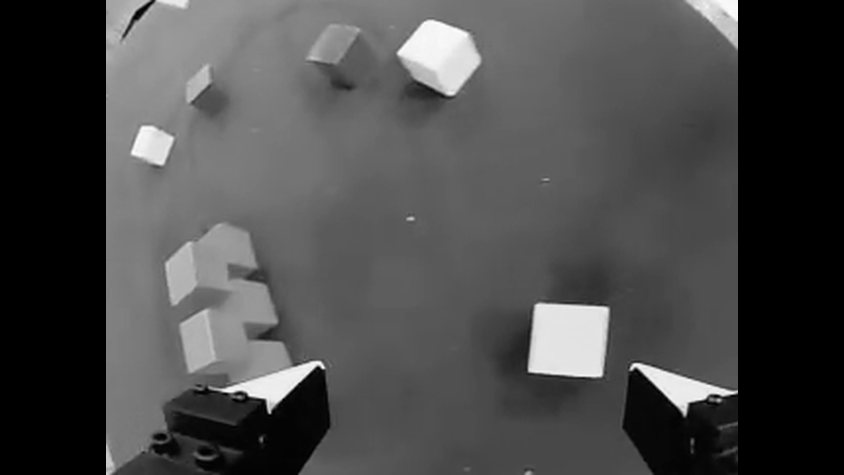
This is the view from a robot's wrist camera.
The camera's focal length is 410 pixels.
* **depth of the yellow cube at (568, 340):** 6.5 inches
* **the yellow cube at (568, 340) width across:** 1.3 inches
